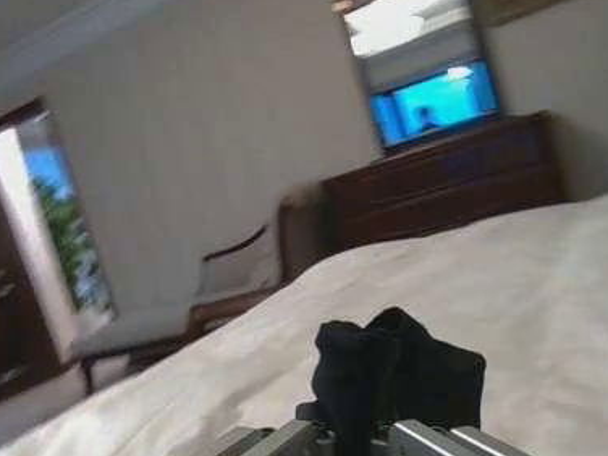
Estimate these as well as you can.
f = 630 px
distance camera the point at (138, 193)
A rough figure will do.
448 centimetres.
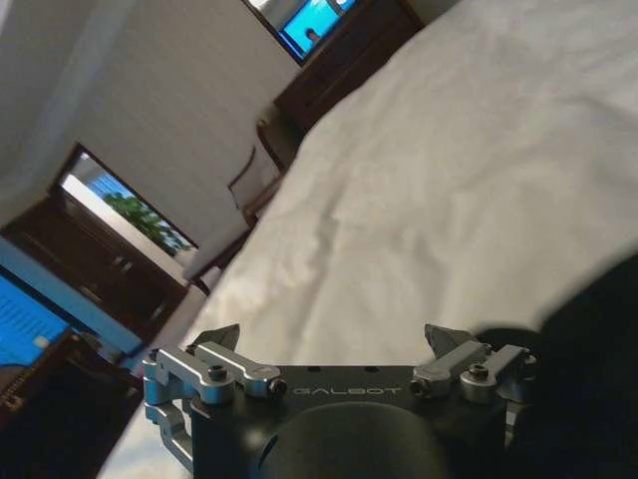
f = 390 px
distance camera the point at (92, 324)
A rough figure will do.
453 centimetres.
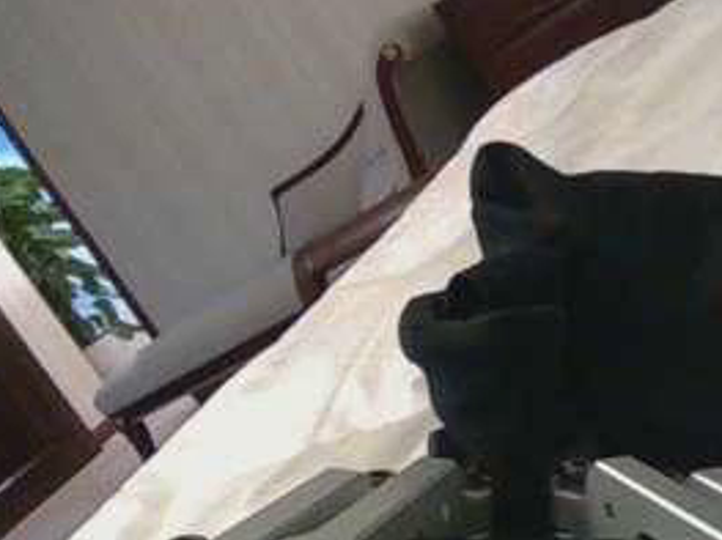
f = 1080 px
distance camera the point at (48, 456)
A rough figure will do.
529 centimetres.
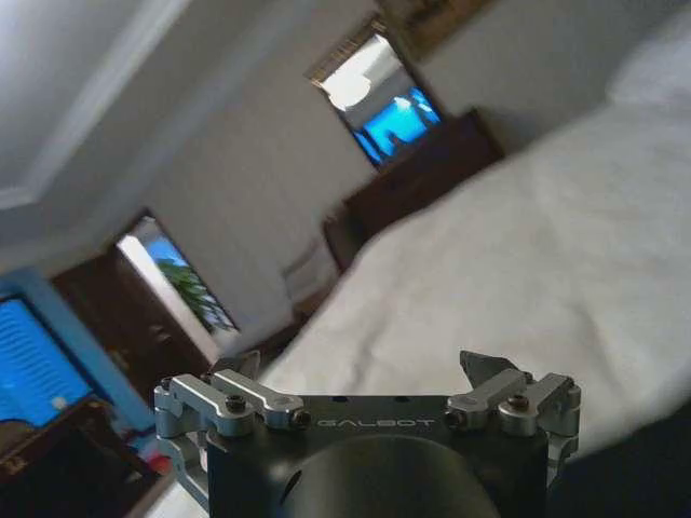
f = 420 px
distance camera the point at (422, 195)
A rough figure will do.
311 centimetres.
